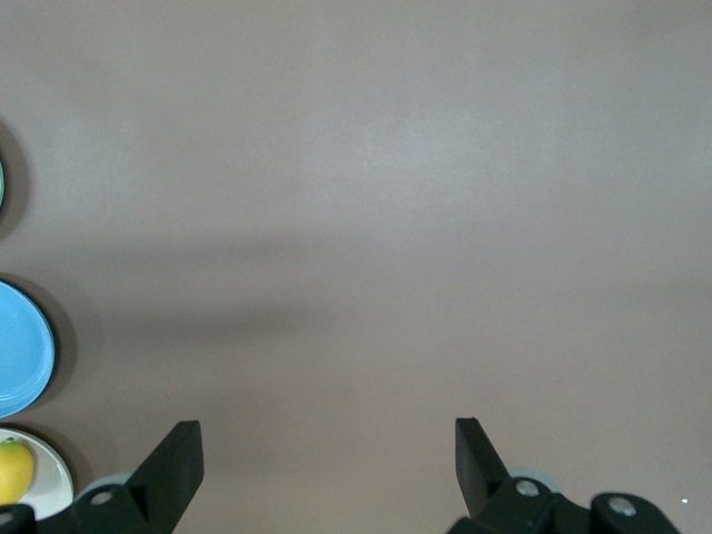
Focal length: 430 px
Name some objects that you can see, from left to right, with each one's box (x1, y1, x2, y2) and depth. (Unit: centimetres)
1. blue plate: [0, 281, 55, 417]; 56.2 cm
2. white plate: [0, 428, 73, 521]; 59.4 cm

